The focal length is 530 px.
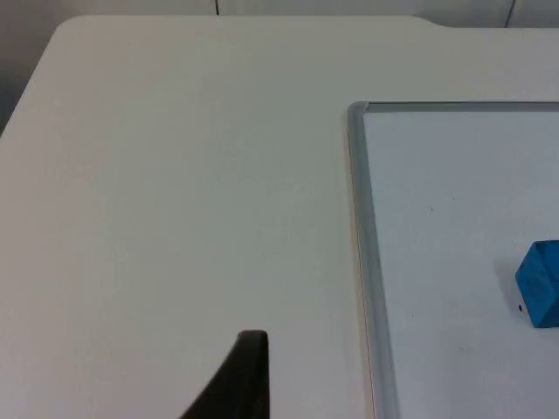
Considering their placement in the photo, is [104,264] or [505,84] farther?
[505,84]

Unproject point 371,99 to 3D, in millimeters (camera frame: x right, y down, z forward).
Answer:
(101, -137, 611)

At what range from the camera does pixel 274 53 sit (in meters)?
0.672

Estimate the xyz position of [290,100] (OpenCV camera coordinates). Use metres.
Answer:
(0.009, -0.135, 0.609)

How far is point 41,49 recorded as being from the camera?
78.1 centimetres

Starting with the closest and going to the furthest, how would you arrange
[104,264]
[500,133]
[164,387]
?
[164,387]
[104,264]
[500,133]

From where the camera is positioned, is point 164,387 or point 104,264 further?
point 104,264

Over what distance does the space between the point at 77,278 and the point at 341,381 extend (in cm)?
23.0

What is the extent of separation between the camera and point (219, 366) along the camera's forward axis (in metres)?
0.399

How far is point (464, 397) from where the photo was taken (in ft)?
1.258

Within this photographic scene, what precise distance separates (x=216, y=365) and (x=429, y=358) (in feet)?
0.521

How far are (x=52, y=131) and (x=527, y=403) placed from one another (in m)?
0.507

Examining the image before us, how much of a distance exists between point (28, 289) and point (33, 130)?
0.677ft

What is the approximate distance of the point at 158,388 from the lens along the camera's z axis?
1.269ft

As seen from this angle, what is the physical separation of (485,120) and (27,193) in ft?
1.552

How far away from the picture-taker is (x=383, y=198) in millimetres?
509

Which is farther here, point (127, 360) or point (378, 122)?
point (378, 122)

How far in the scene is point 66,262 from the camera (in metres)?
0.458

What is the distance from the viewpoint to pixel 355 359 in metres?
0.403

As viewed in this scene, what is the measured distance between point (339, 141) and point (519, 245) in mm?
202

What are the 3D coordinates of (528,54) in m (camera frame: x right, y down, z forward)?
(0.306, -0.205, 0.673)

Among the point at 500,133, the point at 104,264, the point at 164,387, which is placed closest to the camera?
the point at 164,387

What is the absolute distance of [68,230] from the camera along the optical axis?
480mm
